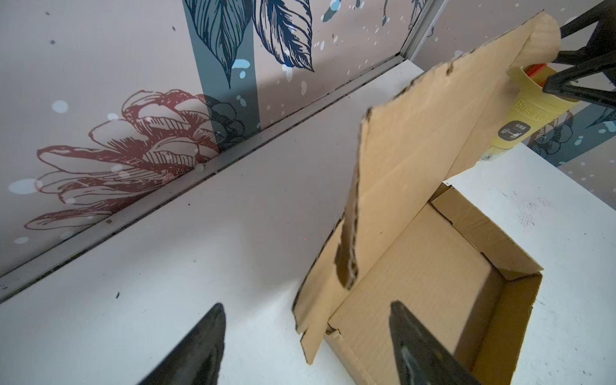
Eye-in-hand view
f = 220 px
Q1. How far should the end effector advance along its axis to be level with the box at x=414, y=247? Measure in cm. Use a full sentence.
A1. To be level with the box at x=414, y=247, the gripper must still advance 20 cm.

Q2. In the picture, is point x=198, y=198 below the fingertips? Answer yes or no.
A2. No.

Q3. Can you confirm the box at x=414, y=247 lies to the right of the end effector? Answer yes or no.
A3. Yes.

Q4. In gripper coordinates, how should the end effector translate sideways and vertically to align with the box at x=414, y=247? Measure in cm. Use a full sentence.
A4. To center the box at x=414, y=247 on the tool axis, the gripper moves 17 cm to the right and 14 cm down.

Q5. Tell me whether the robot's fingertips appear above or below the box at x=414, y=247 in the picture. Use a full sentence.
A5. The robot's fingertips appear below the box at x=414, y=247 in the picture.

